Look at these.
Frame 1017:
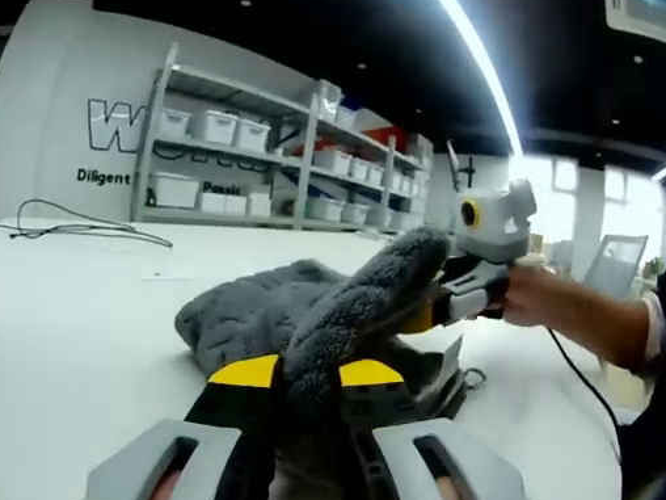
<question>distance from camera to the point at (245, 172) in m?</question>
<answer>2.79</answer>
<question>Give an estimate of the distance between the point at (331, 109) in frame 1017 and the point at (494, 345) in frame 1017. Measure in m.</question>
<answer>3.02</answer>
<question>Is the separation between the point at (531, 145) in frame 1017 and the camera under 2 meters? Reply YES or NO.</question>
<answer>NO</answer>
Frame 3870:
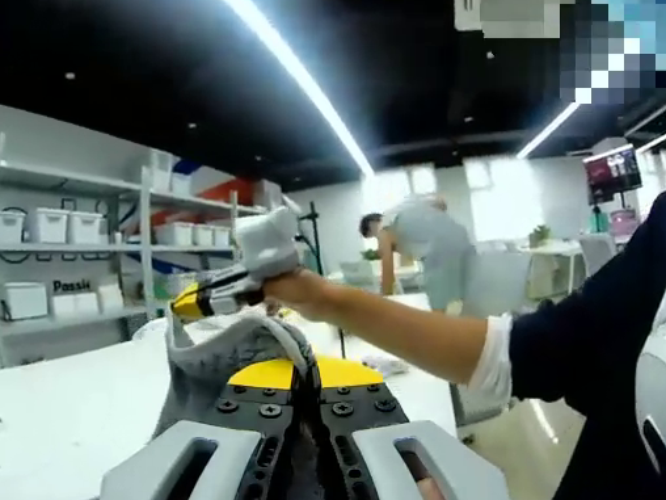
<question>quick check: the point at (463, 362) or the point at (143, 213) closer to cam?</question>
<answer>point at (463, 362)</answer>
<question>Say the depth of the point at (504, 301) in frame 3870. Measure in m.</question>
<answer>0.81</answer>
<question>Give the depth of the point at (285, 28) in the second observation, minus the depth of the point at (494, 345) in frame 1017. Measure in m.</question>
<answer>1.40</answer>
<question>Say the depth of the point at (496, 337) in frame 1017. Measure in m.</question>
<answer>0.34</answer>
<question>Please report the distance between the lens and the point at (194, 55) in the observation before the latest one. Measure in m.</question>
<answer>2.03</answer>
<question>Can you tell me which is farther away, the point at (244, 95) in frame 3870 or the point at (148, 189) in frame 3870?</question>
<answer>point at (244, 95) in frame 3870</answer>
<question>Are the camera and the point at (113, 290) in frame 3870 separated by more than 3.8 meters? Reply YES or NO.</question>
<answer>NO</answer>
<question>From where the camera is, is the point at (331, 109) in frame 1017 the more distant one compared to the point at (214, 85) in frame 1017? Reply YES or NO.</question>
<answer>YES</answer>
